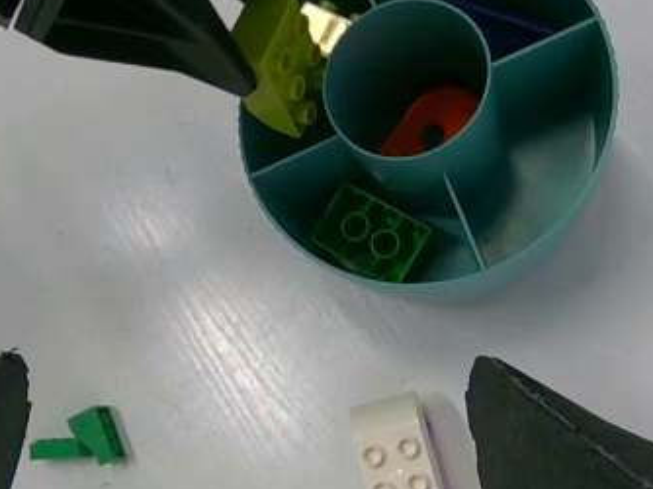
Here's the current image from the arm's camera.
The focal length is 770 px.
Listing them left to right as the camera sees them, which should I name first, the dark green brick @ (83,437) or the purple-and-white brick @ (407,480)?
the dark green brick
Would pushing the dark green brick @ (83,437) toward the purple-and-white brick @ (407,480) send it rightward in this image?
yes
